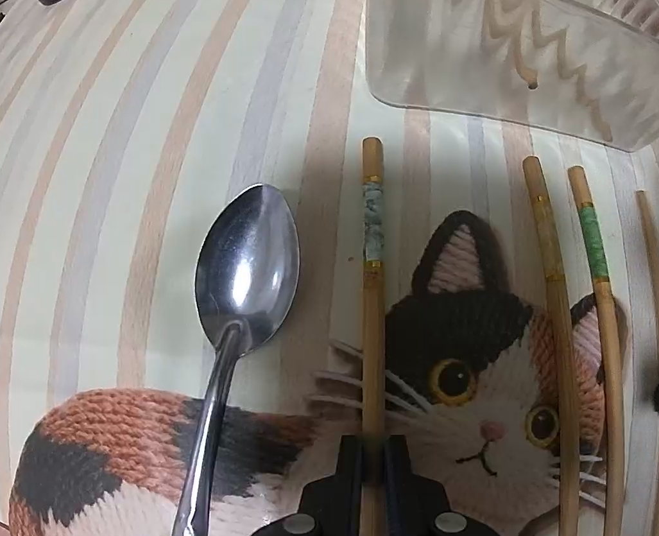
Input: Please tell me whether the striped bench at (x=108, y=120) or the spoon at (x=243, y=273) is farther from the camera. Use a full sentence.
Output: In this photo, of the striped bench at (x=108, y=120) and the spoon at (x=243, y=273), the more distant one is the striped bench.
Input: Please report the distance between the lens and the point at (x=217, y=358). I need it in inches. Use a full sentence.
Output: The estimated depth of the point at (x=217, y=358) from the camera is 5.1 inches.
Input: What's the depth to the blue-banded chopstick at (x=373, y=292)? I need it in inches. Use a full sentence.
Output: From where the picture was taken, the blue-banded chopstick at (x=373, y=292) is about 5.3 inches away.
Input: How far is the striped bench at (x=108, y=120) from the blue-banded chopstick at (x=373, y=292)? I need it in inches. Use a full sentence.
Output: The real-world distance between the striped bench at (x=108, y=120) and the blue-banded chopstick at (x=373, y=292) is approximately 6.2 inches.
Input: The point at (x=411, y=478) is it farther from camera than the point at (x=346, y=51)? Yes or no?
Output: No.
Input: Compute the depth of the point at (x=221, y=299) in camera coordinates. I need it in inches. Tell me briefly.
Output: The depth of the point at (x=221, y=299) is 4.9 inches.
